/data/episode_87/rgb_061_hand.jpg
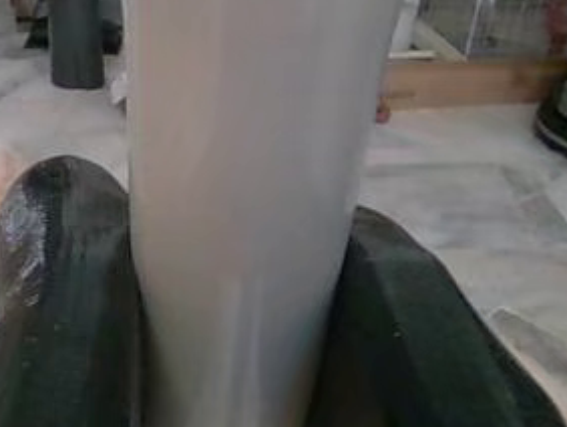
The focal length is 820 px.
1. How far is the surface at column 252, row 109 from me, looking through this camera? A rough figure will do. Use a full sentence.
The estimated depth of the surface at column 252, row 109 from the camera is 0.06 m.
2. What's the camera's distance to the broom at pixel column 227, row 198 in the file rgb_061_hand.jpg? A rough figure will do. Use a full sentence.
The camera depth at the broom at pixel column 227, row 198 in the file rgb_061_hand.jpg is 0.07 m.
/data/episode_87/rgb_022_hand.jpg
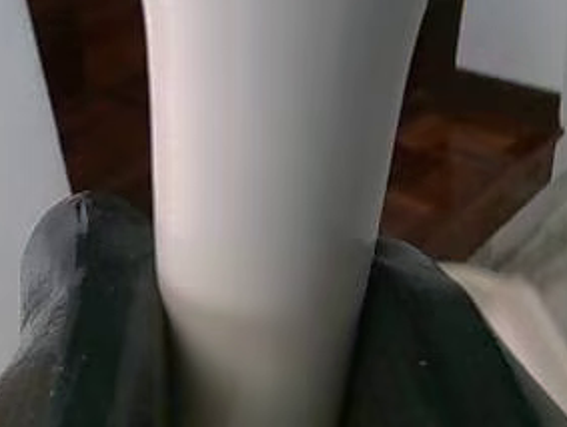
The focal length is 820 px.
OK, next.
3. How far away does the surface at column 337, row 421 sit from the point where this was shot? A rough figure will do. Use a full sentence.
The range from the camera to the surface at column 337, row 421 is 0.08 m.
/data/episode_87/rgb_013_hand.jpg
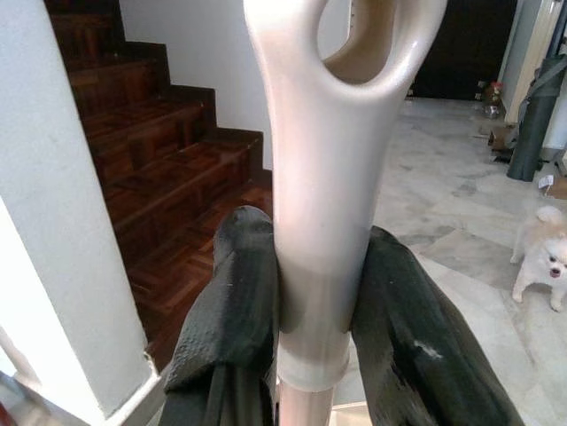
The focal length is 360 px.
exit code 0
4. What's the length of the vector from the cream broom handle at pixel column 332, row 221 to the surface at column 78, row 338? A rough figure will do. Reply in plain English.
Straight-line distance, the cream broom handle at pixel column 332, row 221 to the surface at column 78, row 338: 0.76 m.
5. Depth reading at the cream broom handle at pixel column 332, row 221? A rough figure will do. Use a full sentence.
The distance between the lens and the cream broom handle at pixel column 332, row 221 is 0.07 m.
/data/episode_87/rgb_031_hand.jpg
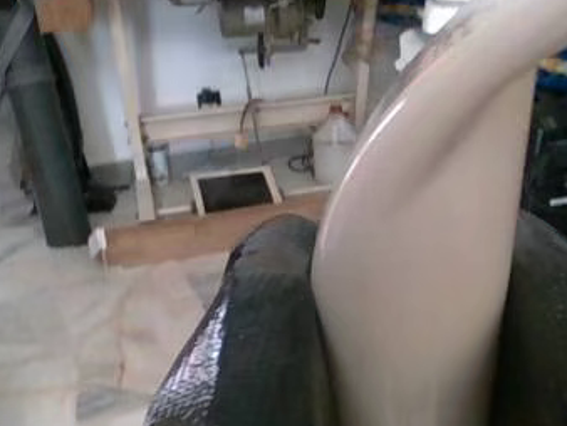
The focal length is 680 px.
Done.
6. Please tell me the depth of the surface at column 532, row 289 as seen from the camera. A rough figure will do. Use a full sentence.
Measured from the camera, the surface at column 532, row 289 is 0.07 m away.
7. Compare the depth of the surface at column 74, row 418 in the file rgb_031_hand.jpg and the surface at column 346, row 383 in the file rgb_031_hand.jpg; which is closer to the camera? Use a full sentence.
Of the surface at column 74, row 418 in the file rgb_031_hand.jpg and the surface at column 346, row 383 in the file rgb_031_hand.jpg, nearest the camera position is the surface at column 346, row 383 in the file rgb_031_hand.jpg.
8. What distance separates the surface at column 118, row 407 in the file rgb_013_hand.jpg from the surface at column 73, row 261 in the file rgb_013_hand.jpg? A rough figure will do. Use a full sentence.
The distance of the surface at column 118, row 407 in the file rgb_013_hand.jpg from the surface at column 73, row 261 in the file rgb_013_hand.jpg is about 0.40 m.
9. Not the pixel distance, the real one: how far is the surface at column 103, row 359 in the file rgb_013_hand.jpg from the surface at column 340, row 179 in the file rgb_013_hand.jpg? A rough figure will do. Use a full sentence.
Going straight from the surface at column 103, row 359 in the file rgb_013_hand.jpg to the surface at column 340, row 179 in the file rgb_013_hand.jpg covers 0.84 m.
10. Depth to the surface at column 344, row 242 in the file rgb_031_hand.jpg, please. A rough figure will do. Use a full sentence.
In camera coordinates, the surface at column 344, row 242 in the file rgb_031_hand.jpg has a depth of 0.07 m.
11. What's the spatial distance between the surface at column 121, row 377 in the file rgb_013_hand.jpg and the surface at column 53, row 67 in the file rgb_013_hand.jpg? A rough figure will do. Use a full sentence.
The distance separating the surface at column 121, row 377 in the file rgb_013_hand.jpg and the surface at column 53, row 67 in the file rgb_013_hand.jpg is roughly 0.64 m.
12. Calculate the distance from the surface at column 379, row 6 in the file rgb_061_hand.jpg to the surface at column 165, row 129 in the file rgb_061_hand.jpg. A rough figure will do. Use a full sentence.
Between the surface at column 379, row 6 in the file rgb_061_hand.jpg and the surface at column 165, row 129 in the file rgb_061_hand.jpg, the distance is 0.02 m.
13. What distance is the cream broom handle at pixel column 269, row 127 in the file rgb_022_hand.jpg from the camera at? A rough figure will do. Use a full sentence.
The camera depth at the cream broom handle at pixel column 269, row 127 in the file rgb_022_hand.jpg is 0.06 m.
